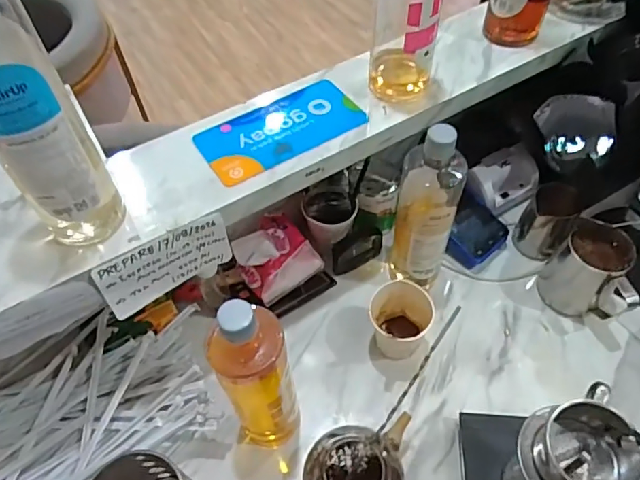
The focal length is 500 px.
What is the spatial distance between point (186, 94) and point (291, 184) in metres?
1.893

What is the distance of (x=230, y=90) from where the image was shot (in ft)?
7.376

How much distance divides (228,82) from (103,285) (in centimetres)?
199.4

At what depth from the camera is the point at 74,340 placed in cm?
60.9

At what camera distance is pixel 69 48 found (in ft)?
4.606

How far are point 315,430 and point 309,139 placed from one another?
13.71 inches

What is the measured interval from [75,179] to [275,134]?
213 millimetres

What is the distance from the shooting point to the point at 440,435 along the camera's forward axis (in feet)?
1.930

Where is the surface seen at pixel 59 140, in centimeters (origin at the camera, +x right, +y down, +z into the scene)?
(-19.8, -7.6, 37.8)

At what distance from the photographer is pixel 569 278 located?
67.0cm

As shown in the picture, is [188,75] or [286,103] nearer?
[286,103]

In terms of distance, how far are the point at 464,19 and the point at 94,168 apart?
0.504m

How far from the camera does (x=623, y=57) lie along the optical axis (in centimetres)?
64.4

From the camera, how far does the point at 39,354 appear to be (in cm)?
62.5

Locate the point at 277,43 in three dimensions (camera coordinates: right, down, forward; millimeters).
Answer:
(-211, -983, 2475)

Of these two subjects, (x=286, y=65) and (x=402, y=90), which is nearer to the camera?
(x=402, y=90)

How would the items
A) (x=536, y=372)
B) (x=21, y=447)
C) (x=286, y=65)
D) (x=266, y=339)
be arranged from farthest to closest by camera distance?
(x=286, y=65) > (x=536, y=372) > (x=21, y=447) > (x=266, y=339)

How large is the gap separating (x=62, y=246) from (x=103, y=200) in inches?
2.50

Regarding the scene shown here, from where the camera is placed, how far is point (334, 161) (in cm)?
53.2

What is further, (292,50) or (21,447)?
(292,50)

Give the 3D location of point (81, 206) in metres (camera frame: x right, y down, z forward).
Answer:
(-0.204, -0.029, 0.424)

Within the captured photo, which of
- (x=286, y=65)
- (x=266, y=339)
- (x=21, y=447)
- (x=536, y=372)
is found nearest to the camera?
(x=266, y=339)

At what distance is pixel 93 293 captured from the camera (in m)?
0.462
